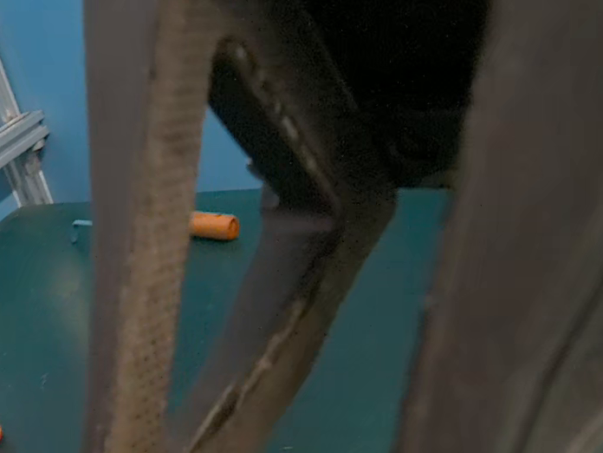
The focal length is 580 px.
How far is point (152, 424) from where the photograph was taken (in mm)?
78

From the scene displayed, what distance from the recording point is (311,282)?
0.109m

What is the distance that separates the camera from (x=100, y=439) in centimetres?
7.4

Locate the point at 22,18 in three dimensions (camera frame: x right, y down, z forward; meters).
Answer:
(-0.314, -0.210, 0.658)

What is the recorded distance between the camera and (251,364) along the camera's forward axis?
0.327 ft

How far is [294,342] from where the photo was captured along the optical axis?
10.6cm

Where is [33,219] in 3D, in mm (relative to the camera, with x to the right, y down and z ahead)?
(-319, -7, 659)

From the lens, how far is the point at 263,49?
0.285 feet

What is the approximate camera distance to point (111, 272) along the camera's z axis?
0.247ft

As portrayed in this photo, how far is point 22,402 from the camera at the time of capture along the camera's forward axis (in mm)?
377

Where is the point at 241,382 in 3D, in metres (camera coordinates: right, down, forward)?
(-0.011, 0.026, 0.098)

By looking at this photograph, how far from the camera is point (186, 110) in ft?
0.250
